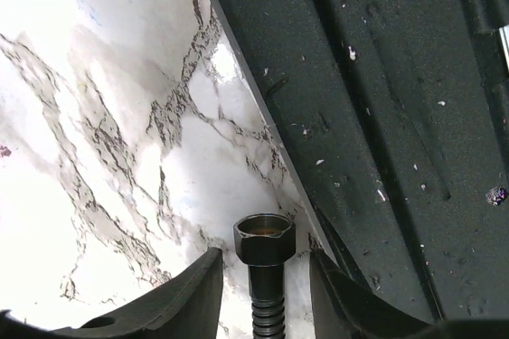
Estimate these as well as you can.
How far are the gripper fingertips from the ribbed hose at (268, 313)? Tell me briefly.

Estimated at 0.023 m.

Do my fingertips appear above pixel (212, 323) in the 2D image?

Yes.

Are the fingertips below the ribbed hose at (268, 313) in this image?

No.

